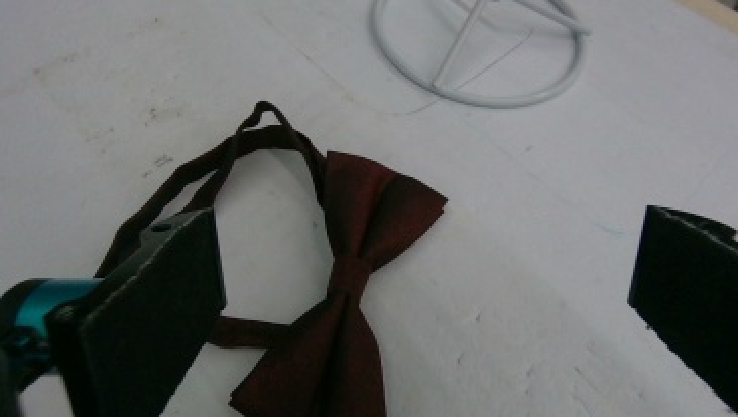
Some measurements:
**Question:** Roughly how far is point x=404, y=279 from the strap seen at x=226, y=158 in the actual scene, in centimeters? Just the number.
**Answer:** 10.2

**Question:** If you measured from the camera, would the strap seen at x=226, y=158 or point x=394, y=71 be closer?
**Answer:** strap seen at x=226, y=158

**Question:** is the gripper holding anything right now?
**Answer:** no, jaws are open and empty

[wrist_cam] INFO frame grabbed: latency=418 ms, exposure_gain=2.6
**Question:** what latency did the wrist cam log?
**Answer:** The wrist cam logged a latency of 418 ms.

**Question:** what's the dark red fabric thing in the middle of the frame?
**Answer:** a bow tie

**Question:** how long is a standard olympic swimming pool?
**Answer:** 50 metres

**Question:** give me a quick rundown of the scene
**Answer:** A dark red bow tie with its neck strap looped out lies on a scuffed white surface, between two open black gripper jaws. Behind it, at the top, is part of a round white wire object with spokes. There's a teal cylindrical part by the left jaw.

